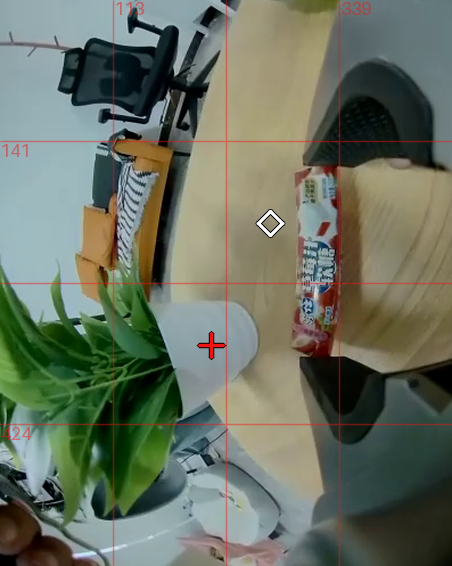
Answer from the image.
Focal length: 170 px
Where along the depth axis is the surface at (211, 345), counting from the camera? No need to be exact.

14 centimetres

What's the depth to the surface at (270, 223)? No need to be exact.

15 centimetres

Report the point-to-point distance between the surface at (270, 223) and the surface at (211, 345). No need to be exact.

12 centimetres

